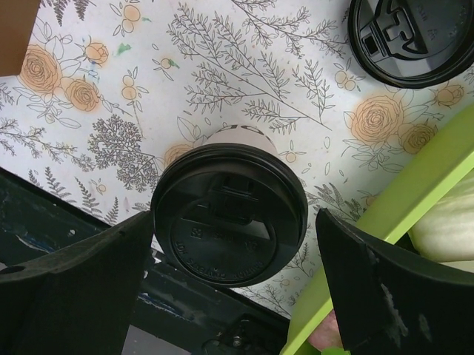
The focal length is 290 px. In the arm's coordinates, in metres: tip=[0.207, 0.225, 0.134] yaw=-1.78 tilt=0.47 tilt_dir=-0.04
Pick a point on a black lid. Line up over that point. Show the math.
Black lid: pixel (229, 206)
Where the gripper would land: (235, 215)
Gap right in the picture ≈ -0.003 m
Gap up in the picture ≈ 0.004 m
Picture right, in the arm's axes = (cos(yaw), sin(yaw)) = (cos(-1.78), sin(-1.78)) = (-0.208, -0.978)
Picture up, in the arm's axes = (-sin(yaw), cos(yaw)) = (0.978, -0.208)
Move = gap right · picture right + gap up · picture up = -0.003 · (-0.208, -0.978) + 0.004 · (0.978, -0.208) = (0.005, 0.002) m
New position = tip + move = (0.207, 0.225) + (0.005, 0.002) = (0.212, 0.227) m
Distance to move = √(0.005² + 0.002²) = 0.005 m
Lined up before moving (within 0.02 m)? 0.005 < 0.02, so yes
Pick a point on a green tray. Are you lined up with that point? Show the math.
Green tray: pixel (445, 160)
Where the gripper would land: (235, 215)
Gap right in the picture ≈ 0.134 m
Gap up in the picture ≈ 0.012 m
Picture right, in the arm's axes = (cos(yaw), sin(yaw)) = (cos(-1.78), sin(-1.78)) = (-0.208, -0.978)
Picture up, in the arm's axes = (-sin(yaw), cos(yaw)) = (0.978, -0.208)
Move = gap right · picture right + gap up · picture up = 0.134 · (-0.208, -0.978) + 0.012 · (0.978, -0.208) = (-0.016, -0.134) m
New position = tip + move = (0.207, 0.225) + (-0.016, -0.134) = (0.191, 0.091) m
Distance to move = √((-0.016)² + (-0.134)²) = 0.135 m
Lined up (within 0.02 m)? 0.135 ≥ 0.02, so no
